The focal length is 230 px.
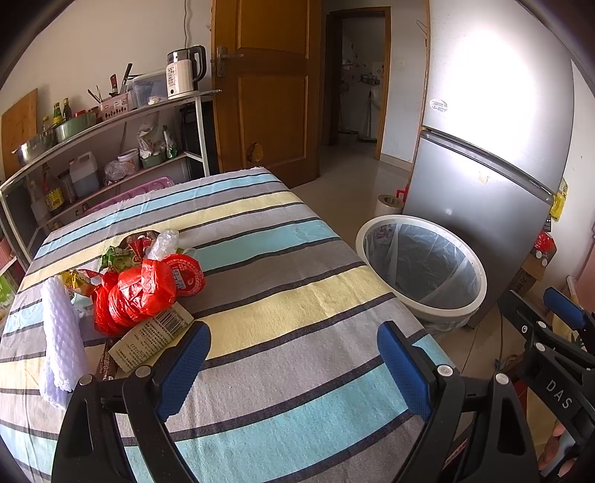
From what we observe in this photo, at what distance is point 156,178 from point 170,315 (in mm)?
1246

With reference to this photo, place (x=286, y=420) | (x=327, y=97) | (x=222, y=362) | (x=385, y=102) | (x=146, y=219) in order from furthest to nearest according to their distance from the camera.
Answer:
(x=327, y=97) → (x=385, y=102) → (x=146, y=219) → (x=222, y=362) → (x=286, y=420)

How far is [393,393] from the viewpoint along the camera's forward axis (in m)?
0.14

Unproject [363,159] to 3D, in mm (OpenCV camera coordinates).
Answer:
(775, -1125, 2316)

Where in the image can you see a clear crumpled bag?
[162,243]

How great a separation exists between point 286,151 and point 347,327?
142.7 cm

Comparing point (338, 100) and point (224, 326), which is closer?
point (224, 326)

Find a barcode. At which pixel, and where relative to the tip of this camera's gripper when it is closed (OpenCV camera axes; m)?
(171,323), offset (-0.105, 0.019, 0.040)

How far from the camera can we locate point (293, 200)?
1.184 ft

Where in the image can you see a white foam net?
(63, 334)

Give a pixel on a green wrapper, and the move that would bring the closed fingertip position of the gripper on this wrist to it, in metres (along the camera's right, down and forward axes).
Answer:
(120,256), offset (-0.194, -0.038, 0.070)

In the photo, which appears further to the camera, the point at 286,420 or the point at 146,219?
the point at 146,219

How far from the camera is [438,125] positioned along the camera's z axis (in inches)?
19.41

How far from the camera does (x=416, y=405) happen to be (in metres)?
0.06

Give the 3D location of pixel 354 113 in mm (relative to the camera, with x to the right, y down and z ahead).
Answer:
(907, -2234, 2873)

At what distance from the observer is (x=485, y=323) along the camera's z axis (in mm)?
717

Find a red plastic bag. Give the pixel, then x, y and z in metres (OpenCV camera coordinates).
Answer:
(138, 294), at (-0.116, 0.025, 0.139)

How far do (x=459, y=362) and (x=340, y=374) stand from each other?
0.78m

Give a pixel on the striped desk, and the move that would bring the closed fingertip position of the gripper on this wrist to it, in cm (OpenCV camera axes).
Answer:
(282, 289), offset (-1.1, -0.6, 8.8)

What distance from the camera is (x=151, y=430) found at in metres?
0.04

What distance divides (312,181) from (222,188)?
142.4 cm

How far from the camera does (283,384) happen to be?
148 millimetres

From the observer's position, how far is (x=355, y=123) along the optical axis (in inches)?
118.04
